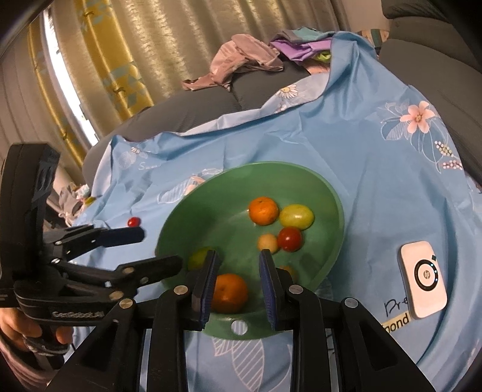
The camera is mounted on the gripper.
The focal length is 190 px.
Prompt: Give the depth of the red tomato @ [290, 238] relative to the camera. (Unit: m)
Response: The camera is 0.209 meters from the red tomato @ [290, 238].

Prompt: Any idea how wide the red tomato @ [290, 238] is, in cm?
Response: That'd be about 3.0 centimeters.

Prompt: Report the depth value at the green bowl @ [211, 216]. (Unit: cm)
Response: It's about 27.8 centimeters away.

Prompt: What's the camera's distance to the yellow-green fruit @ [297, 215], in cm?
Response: Somewhere near 22.4 centimeters.

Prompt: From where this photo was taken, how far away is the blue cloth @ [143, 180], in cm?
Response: Roughly 51.2 centimeters from the viewpoint.

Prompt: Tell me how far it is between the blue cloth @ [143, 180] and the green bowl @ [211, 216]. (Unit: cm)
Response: Roughly 35.9 centimeters.

